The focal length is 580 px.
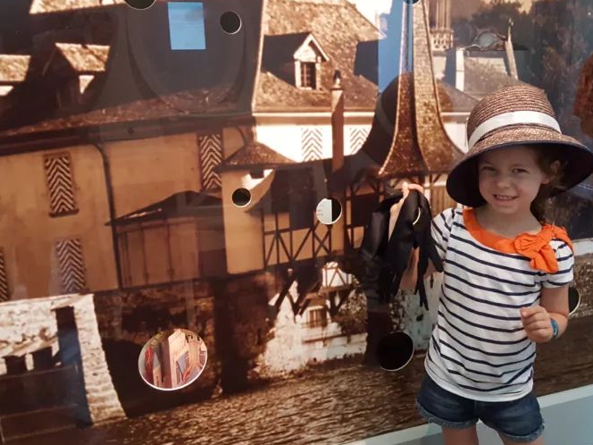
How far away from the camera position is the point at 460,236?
0.90 meters

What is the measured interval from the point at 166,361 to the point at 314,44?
60 centimetres

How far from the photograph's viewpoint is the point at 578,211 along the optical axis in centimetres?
117

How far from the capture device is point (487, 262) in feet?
2.83

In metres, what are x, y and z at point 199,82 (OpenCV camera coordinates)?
(-0.15, -0.22, 0.93)

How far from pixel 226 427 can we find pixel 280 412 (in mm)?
103

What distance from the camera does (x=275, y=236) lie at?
1.03 meters

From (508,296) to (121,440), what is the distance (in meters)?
0.71

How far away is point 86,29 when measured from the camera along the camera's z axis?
0.88 m

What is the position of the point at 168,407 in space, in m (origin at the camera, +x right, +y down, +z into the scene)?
(-0.22, 0.33, 1.07)

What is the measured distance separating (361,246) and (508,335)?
306mm

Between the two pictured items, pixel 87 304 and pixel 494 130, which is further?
pixel 87 304

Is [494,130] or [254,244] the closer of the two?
[494,130]

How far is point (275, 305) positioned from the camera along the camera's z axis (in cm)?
106

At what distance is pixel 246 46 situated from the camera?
36.6 inches

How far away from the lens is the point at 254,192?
1002 millimetres

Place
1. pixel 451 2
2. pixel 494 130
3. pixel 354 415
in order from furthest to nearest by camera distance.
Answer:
1. pixel 354 415
2. pixel 451 2
3. pixel 494 130

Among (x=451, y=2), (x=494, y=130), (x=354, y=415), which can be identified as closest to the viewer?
(x=494, y=130)

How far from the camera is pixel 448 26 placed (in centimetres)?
99

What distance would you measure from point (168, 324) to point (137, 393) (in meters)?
0.13

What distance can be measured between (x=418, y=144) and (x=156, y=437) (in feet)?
2.33

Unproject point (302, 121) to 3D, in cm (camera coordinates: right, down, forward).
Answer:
(1, -17, 99)

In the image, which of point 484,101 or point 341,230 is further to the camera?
point 341,230
